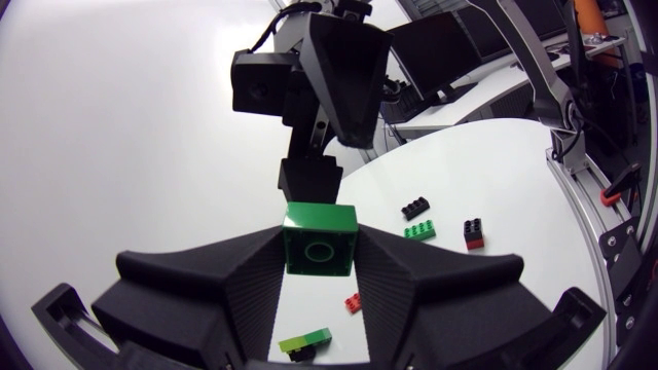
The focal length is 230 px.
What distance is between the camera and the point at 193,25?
81.6 centimetres

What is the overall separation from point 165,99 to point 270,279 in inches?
33.00

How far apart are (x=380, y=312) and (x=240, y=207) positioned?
79.2cm

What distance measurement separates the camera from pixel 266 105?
7.02 inches

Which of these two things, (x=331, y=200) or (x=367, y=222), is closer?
(x=331, y=200)

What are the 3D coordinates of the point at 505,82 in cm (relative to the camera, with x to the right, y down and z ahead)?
(103.9, -47.1, 92.1)

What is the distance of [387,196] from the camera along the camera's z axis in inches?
26.32

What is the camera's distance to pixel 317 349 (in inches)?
11.59

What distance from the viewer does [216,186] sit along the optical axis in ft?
2.443

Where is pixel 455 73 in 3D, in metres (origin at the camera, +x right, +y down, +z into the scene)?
(0.860, -0.587, 1.189)

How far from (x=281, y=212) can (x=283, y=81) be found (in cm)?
80.1

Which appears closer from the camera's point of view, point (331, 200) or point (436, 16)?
point (331, 200)

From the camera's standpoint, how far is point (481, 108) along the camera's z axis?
2.870 feet

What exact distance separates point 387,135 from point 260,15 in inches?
45.47

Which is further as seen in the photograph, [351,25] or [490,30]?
[490,30]

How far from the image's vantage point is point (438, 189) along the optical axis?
1.761ft

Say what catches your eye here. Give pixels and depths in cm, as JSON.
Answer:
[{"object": "brick", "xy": [320, 238], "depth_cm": 9.6}]

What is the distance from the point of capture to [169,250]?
0.559 metres
